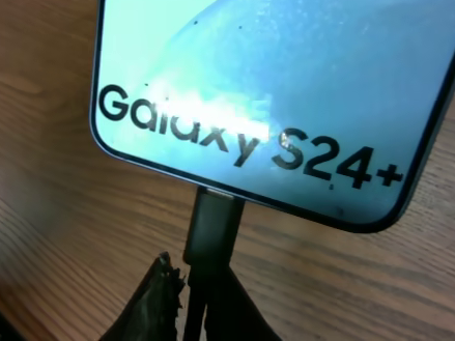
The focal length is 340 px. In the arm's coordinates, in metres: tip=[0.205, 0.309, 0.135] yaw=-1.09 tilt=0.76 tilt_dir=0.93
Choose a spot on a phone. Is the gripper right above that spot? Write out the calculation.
Phone: at (277, 70)
Going straight down, the gripper lands at: (198, 276)
Error right in the picture ~ 0.030 m
Error up in the picture ~ 0.042 m
Picture right, in the arm's axes = (cos(yaw), sin(yaw)) = (cos(-1.09), sin(-1.09)) = (0.462, -0.887)
Picture up, in the arm's axes = (-sin(yaw), cos(yaw)) = (0.887, 0.462)
Move = error right * picture right + error up * picture up = 0.030 * (0.462, -0.887) + 0.042 * (0.887, 0.462) = (0.051, -0.007) m
Goal = tip + move = (0.205, 0.309) + (0.051, -0.007) = (0.256, 0.302) m
Length of the move = sqrt(0.051**2 + (-0.007)**2) = 0.051 m
Lined up (within 0.02 m)? 0.051 >= 0.02, so no
